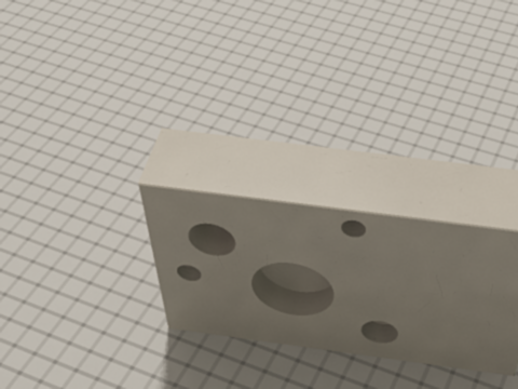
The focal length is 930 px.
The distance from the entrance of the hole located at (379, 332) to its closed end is 1 centimetre.
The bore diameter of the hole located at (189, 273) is 1 centimetre.
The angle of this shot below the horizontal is 46 degrees.
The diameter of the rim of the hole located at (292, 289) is 3 centimetres.
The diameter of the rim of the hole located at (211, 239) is 2 centimetres.
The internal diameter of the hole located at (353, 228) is 1 centimetre.
